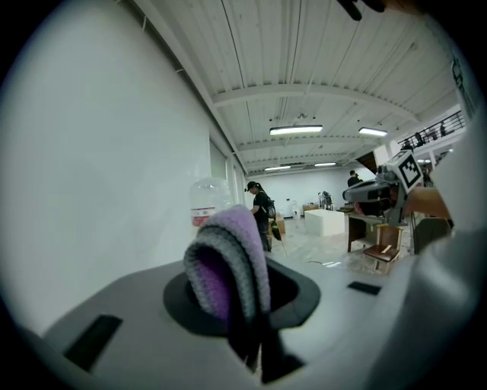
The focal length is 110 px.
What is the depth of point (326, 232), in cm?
260.4
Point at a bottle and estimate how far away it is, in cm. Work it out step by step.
Position in the image: (207, 202)
Edge pixels: (190, 208), (227, 185)
Size in the image = √((227 − 190)² + (208 − 185)²) = 44 px
Real size ≈ 25.2 cm
Depth = focal length × real size ÷ size in the image = 110 × 25.2 ÷ 44 = 63.0 cm
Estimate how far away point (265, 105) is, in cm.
179.2
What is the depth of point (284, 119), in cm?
219.5
